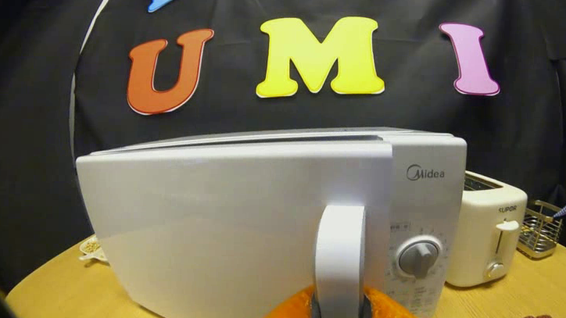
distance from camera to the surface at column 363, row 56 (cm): 62.3
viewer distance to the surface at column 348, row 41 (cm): 62.6
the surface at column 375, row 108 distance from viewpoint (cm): 62.1
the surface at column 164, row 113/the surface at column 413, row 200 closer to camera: surface at column 413, row 200
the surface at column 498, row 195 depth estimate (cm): 21.9
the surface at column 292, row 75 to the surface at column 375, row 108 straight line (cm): 24.7
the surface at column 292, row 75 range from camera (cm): 64.8
